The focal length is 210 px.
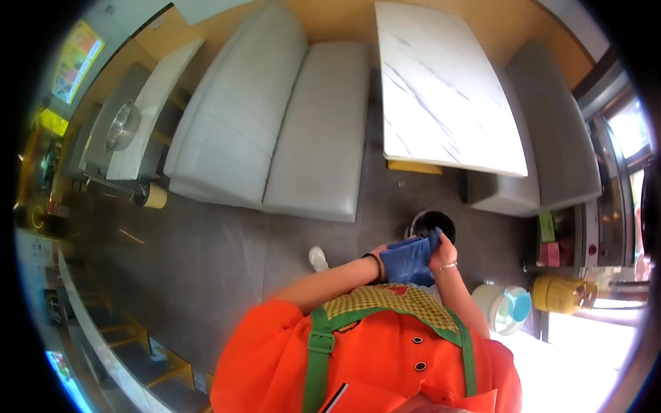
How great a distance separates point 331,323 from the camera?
219 mm

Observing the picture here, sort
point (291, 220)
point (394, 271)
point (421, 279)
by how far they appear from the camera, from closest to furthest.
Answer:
point (394, 271) < point (421, 279) < point (291, 220)

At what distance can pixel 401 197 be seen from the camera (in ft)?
4.273

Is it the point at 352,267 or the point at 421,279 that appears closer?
the point at 352,267

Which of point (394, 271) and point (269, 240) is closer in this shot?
point (394, 271)

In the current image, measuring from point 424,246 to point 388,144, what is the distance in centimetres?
34.8

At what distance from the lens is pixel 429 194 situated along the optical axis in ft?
4.158

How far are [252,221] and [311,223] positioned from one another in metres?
0.407

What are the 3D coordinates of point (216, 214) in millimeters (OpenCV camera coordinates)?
(-902, 3, 1401)

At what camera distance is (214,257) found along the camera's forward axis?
144.2cm

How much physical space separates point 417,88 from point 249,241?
1308 mm

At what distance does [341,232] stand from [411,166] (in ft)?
1.949

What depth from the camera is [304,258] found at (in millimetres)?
1267

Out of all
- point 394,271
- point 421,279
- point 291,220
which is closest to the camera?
point 394,271

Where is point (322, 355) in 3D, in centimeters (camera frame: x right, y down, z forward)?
(-1.5, 14.1, 17.5)

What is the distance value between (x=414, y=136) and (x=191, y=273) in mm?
2025

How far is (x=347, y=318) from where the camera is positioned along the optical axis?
8.69 inches

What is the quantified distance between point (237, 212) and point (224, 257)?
39.1 centimetres

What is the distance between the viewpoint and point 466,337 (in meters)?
0.200

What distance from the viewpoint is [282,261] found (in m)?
1.289

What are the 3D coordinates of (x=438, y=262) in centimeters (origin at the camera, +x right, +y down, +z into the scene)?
(22.8, 11.0, 42.8)

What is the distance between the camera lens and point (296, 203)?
0.965 metres
